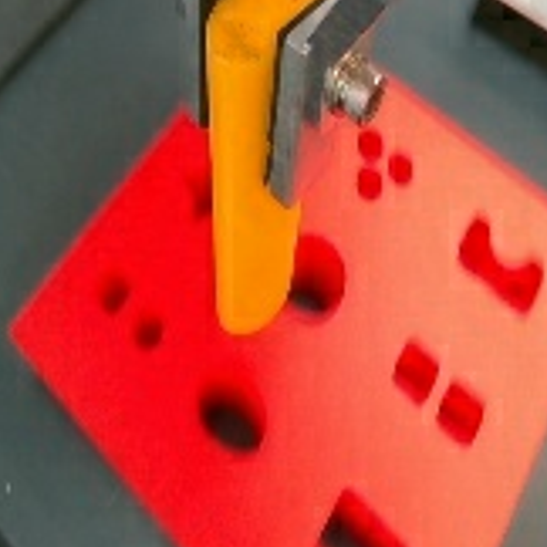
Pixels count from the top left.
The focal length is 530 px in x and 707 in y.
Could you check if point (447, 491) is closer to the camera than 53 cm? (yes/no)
Yes
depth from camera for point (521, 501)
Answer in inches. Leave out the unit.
11.9
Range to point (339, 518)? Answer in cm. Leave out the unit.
27.6
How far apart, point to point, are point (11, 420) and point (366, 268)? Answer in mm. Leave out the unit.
211
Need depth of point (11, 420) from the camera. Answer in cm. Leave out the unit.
29.5
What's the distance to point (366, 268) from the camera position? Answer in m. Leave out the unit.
0.287
